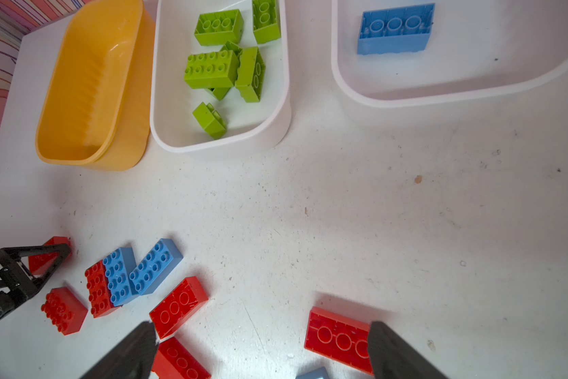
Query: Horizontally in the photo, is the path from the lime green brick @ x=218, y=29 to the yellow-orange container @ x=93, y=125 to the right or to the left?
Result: left
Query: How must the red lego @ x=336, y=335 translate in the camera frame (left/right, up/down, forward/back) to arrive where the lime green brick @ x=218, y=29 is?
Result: 124 millimetres to the left, 332 millimetres up, 110 millimetres forward
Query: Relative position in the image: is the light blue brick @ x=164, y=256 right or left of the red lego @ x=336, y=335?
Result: left
